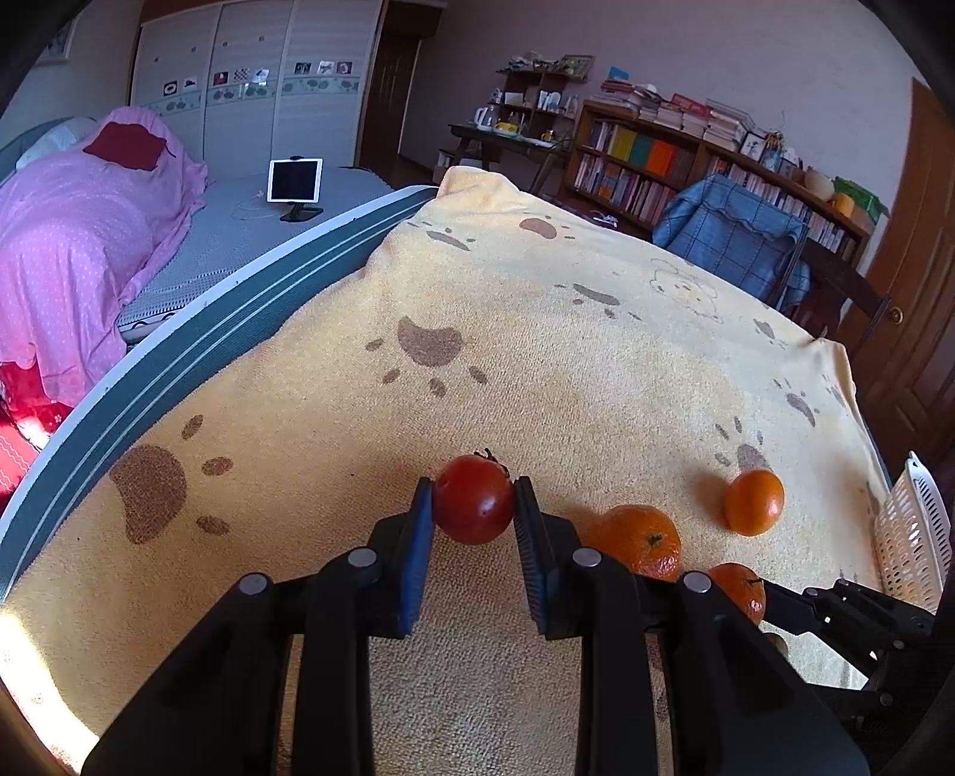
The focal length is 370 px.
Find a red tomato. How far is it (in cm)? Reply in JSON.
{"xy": [475, 506], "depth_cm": 10.8}
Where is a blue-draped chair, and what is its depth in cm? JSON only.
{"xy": [732, 239], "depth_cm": 101.6}
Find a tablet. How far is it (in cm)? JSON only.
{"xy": [294, 181], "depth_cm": 105.6}
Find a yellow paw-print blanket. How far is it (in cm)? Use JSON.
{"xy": [538, 335], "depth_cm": 23.3}
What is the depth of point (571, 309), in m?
0.256
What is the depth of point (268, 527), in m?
0.119
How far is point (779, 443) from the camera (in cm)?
21.8
